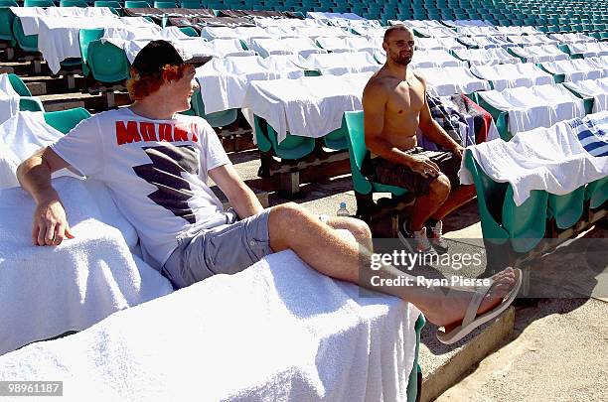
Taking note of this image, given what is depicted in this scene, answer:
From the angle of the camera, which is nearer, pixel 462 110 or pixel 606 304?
pixel 606 304

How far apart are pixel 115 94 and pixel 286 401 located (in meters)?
7.11

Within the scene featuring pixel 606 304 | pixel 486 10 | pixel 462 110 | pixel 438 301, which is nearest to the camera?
pixel 438 301

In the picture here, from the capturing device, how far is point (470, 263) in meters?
4.10

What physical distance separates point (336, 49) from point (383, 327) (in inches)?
309

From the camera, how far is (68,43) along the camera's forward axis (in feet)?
25.0

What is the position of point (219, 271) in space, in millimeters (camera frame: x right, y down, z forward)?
(-329, 274, 2490)

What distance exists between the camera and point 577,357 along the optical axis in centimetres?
316

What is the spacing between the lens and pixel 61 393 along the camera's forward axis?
1.48m

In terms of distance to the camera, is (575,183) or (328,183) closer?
(575,183)

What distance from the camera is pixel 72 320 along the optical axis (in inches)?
87.1

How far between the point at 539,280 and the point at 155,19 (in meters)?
8.15

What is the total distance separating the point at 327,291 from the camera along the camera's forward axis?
6.85 ft

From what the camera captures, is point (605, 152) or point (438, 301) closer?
point (438, 301)

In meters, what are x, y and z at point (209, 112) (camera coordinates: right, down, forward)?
(-0.85, -0.80, 5.78)

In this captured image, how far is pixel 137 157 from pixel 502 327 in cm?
202

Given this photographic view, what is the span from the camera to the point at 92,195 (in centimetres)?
262

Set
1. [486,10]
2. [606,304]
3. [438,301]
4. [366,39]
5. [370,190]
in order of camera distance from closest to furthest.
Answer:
[438,301] < [606,304] < [370,190] < [366,39] < [486,10]

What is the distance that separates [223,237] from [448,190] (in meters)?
2.05

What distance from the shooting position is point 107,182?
8.71 feet

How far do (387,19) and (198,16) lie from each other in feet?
19.4

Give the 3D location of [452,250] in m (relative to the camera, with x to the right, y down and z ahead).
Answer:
(1.00, 0.34, 4.34)

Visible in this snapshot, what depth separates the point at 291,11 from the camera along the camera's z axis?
14828 millimetres
